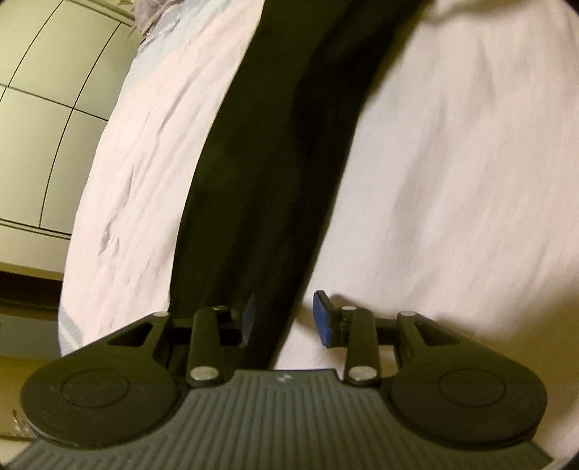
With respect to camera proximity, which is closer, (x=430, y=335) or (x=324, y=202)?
(x=430, y=335)

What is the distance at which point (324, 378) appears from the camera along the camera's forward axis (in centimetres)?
6.0

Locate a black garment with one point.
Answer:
(275,155)

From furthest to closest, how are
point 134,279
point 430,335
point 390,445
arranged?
point 134,279 > point 430,335 > point 390,445

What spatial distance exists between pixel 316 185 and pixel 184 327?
132mm

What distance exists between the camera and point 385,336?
9.4cm

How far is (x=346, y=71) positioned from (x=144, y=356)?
216mm

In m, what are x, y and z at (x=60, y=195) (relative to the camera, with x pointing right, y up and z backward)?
(-1.369, 0.241, -1.165)

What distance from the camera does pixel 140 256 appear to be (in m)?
0.38

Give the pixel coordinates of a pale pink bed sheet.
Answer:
(452, 174)

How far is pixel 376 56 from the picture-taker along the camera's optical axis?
6.72 inches

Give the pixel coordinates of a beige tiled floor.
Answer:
[32, 119]

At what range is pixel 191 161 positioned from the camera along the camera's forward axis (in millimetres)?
331

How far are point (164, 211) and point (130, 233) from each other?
124 mm

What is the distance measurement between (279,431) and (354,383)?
0.02 metres

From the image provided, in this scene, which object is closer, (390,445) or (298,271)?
(390,445)

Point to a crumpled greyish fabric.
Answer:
(152, 11)

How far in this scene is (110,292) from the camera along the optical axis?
44.3cm

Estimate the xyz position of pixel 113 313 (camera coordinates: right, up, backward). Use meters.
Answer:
(-0.336, -0.150, -0.422)

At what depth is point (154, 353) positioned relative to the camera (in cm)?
6.6

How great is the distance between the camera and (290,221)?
18.8 cm
